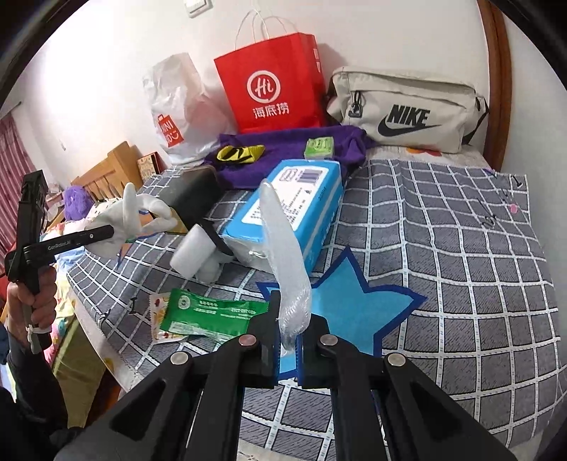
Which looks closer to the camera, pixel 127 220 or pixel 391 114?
pixel 127 220

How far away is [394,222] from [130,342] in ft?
1.204

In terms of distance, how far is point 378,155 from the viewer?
1.257 feet

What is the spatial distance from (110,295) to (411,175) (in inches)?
21.76

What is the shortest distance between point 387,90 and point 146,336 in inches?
22.68

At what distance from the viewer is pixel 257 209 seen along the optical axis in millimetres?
233

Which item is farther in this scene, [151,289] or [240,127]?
[240,127]

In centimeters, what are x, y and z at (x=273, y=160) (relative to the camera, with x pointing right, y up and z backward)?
(-3.1, 16.9, -43.4)

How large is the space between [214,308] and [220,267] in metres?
0.057

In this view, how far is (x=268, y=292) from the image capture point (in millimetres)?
222

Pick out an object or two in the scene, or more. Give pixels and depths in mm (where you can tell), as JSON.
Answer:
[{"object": "blue star", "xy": [354, 304], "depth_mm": 189}, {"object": "clear bubble-wrap bag", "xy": [283, 255]}]

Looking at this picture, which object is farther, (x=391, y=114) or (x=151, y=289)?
(x=391, y=114)

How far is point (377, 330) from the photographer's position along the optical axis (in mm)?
163

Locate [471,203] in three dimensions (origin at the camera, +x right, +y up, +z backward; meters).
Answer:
(0.278, 0.058, -0.242)

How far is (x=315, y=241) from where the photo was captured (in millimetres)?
225

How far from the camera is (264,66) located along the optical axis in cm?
37.2

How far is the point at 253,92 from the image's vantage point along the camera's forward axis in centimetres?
43.0

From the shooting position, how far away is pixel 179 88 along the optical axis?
1.296 feet
